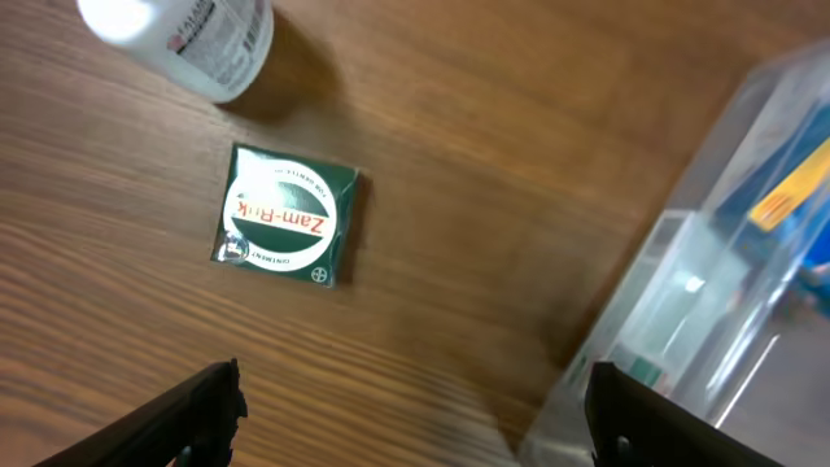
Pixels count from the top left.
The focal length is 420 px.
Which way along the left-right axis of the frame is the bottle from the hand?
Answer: left
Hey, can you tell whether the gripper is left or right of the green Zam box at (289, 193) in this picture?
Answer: right
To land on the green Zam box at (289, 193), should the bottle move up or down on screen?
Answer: down
